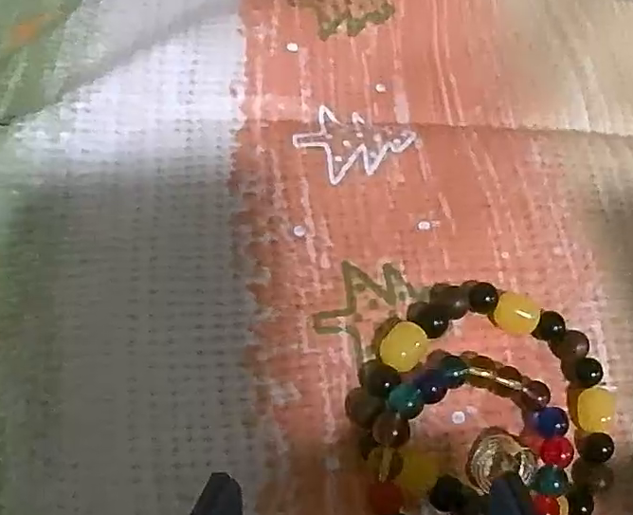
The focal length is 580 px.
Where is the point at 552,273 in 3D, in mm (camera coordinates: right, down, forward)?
(78, 4, 183)

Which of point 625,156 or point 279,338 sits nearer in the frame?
point 279,338

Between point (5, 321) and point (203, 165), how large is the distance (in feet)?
0.28

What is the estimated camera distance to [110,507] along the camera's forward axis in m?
0.14

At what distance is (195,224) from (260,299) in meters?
0.03

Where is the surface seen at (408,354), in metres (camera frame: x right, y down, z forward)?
(0.026, 0.027, 0.162)

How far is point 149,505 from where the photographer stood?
5.59 inches

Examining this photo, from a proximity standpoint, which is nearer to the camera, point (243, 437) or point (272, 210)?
point (243, 437)

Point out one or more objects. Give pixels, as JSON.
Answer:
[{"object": "multicoloured bead bracelets", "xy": [482, 427]}]

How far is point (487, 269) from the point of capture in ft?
0.60

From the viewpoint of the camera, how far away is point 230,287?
17.6cm

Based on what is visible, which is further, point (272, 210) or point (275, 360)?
point (272, 210)

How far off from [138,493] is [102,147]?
4.63 inches

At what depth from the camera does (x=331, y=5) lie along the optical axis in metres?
0.23

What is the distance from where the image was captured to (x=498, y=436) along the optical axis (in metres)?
0.15

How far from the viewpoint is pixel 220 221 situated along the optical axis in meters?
0.19

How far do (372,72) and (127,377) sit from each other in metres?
0.14

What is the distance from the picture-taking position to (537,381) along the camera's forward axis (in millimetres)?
160
